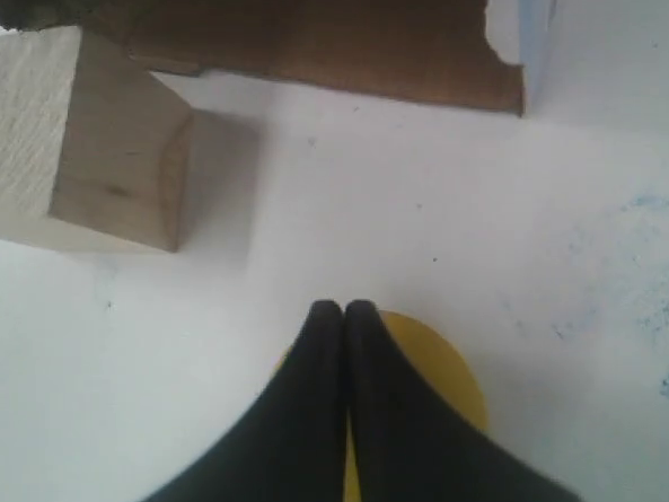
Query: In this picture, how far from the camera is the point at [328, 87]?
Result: It's 20.6 centimeters away.
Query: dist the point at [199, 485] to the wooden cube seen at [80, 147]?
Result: Around 13.3 centimeters.
